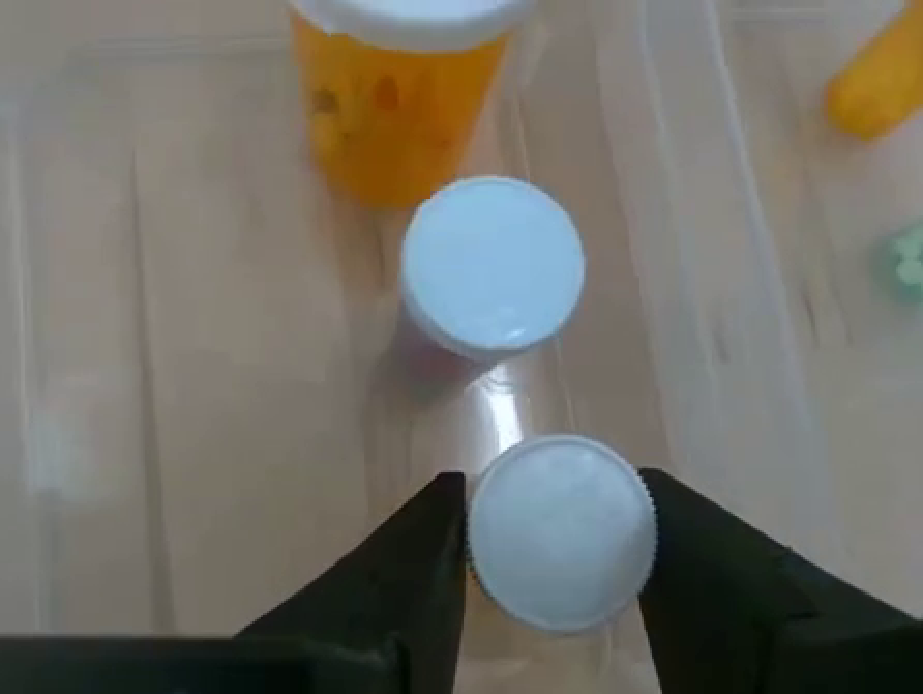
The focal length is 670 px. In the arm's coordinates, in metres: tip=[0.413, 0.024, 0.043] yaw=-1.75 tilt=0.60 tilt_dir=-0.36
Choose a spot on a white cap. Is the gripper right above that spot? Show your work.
White cap: pixel (561, 533)
Spot straight below the gripper: (531, 490)
Offset right in the picture ≈ 0.000 m
Offset up in the picture ≈ -0.007 m
Picture right, in the arm's axes = (cos(yaw), sin(yaw)) = (cos(-1.75), sin(-1.75)) = (-0.178, -0.984)
Picture up, in the arm's axes = (-sin(yaw), cos(yaw)) = (0.984, -0.178)
Move = offset right * picture right + offset up * picture up = 0.000 * (-0.178, -0.984) + (-0.007) * (0.984, -0.178) = (-0.007, 0.001) m
Goal = tip + move = (0.413, 0.024) + (-0.007, 0.001) = (0.406, 0.025) m
Length of the move = sqrt((-0.007)^2 + 0.001^2) = 0.007 m
Lined up (within 0.02 m)? 0.007 < 0.02, so yes
